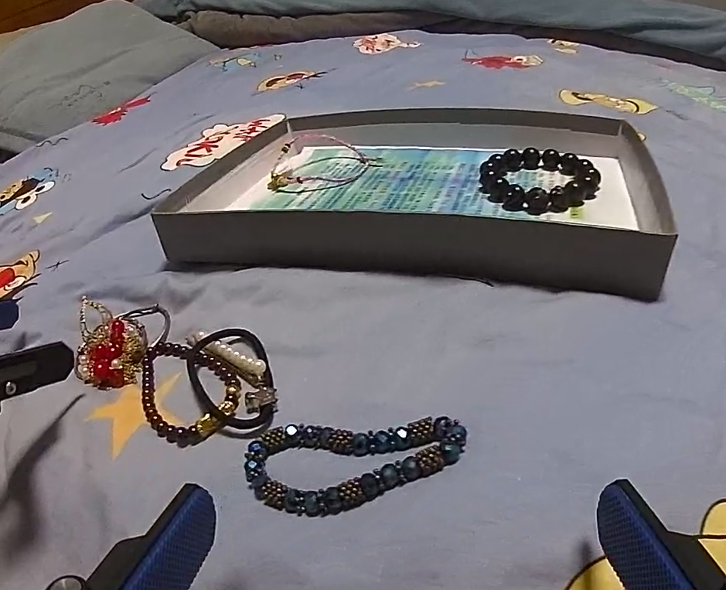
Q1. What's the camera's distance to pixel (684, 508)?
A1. 11.0 centimeters

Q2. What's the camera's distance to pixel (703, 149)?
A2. 36.0 centimeters

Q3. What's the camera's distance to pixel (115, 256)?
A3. 31.8 centimeters

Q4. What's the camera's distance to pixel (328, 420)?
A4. 16.8 centimeters

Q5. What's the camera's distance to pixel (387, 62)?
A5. 75.0 centimeters

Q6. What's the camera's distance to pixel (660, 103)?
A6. 49.8 centimeters

